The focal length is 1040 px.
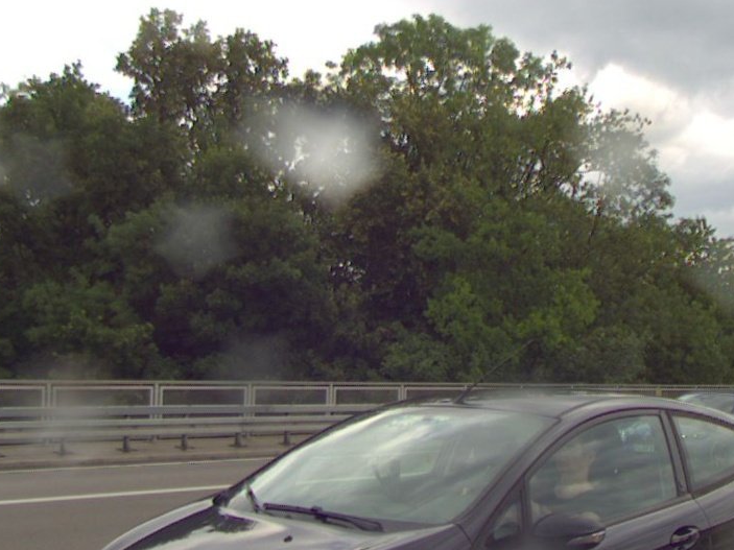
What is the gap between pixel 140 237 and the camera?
39.2 m

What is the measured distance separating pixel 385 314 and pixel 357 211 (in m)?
4.58

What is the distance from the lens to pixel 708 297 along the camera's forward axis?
4756cm

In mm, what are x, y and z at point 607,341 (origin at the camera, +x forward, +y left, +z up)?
(35913, -8162, -2225)

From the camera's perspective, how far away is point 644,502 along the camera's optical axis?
463cm

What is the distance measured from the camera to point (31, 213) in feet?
137

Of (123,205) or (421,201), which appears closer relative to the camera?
(421,201)

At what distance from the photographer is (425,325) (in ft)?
133

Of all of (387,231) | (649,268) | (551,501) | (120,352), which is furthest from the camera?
(649,268)

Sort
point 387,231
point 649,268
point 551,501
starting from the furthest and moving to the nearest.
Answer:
point 649,268, point 387,231, point 551,501

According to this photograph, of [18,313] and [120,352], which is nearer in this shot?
[120,352]

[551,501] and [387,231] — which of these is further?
[387,231]

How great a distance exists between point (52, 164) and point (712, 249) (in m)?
29.3

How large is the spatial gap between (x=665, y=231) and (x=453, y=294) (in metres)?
13.8

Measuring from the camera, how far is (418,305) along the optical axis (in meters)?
42.1

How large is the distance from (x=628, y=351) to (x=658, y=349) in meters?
6.05

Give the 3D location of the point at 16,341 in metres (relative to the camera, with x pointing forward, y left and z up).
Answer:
(43.72, 15.12, -2.73)

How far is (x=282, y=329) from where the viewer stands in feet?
130

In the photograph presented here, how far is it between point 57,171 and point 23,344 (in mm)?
7318

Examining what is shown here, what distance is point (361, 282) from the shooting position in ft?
141

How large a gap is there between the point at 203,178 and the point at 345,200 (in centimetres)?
563

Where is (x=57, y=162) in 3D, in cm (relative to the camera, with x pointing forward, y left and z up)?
(4445, 1329, 465)

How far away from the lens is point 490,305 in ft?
125
